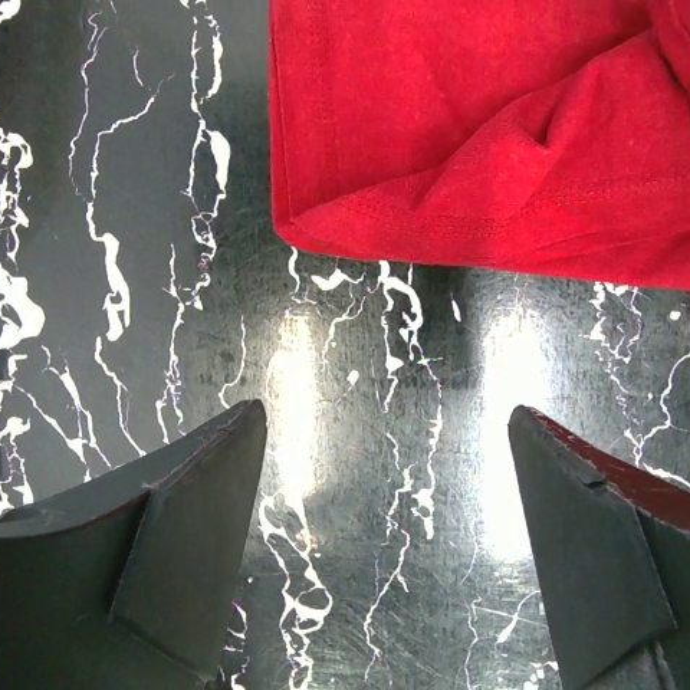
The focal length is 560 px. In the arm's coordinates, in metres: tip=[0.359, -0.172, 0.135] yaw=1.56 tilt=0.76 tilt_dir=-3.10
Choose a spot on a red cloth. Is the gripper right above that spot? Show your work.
Red cloth: at (637, 143)
Going straight down, the gripper lands at: (401, 362)
Offset right in the picture ≈ 0.094 m
Offset up in the picture ≈ 0.095 m
Picture right, in the arm's axes = (cos(yaw), sin(yaw)) = (cos(1.56), sin(1.56)) = (0.011, 1.000)
Picture up, in the arm's axes = (-sin(yaw), cos(yaw)) = (-1.000, 0.011)
Move = offset right * picture right + offset up * picture up = 0.094 * (0.011, 1.000) + 0.095 * (-1.000, 0.011) = (-0.094, 0.095) m
New position = tip + move = (0.359, -0.172) + (-0.094, 0.095) = (0.265, -0.077) m
Distance to move = sqrt((-0.094)^2 + 0.095^2) = 0.134 m
Lined up (within 0.02 m)? 0.134 >= 0.02, so no
